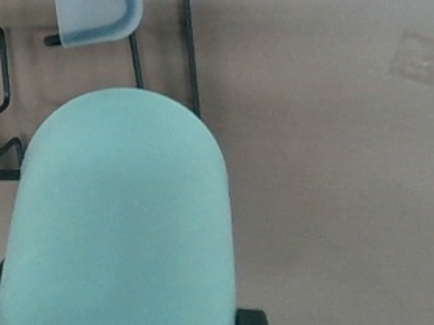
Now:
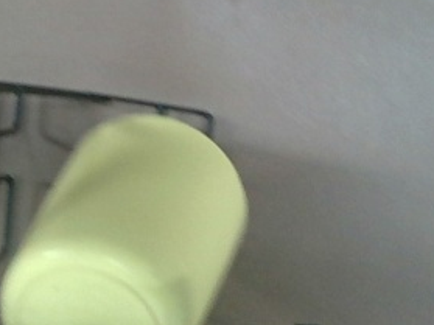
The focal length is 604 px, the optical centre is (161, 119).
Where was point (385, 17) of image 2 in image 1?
out of view
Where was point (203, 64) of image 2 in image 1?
out of view
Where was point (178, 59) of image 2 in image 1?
out of view
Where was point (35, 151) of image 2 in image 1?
out of view
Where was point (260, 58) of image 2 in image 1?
out of view
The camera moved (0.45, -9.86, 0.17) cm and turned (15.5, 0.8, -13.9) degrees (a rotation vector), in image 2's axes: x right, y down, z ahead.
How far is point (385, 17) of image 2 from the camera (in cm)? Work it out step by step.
In image 1: out of view, so can't triangulate
Estimated depth ≈ 29.8 cm
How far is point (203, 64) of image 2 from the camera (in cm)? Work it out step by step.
In image 1: out of view, so can't triangulate
Estimated depth ≈ 31.5 cm
